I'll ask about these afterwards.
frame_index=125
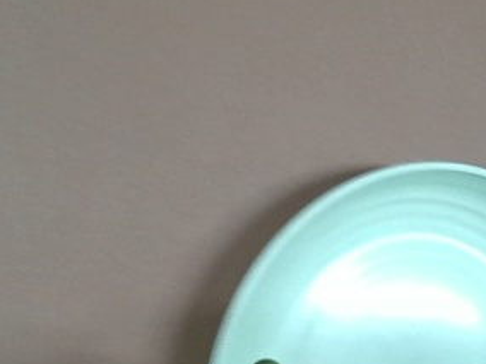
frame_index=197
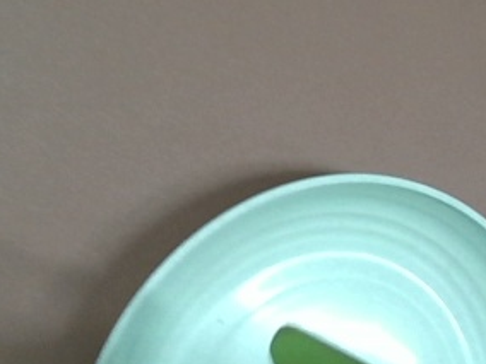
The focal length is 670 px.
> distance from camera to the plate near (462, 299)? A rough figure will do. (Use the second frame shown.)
The camera is separated from the plate near (462, 299) by 11 inches.
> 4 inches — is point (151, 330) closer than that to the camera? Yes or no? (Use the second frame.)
No.
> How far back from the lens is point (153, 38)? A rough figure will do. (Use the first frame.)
Relative to the camera, point (153, 38) sits at a depth of 11 inches.
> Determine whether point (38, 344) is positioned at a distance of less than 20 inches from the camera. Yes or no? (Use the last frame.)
Yes.
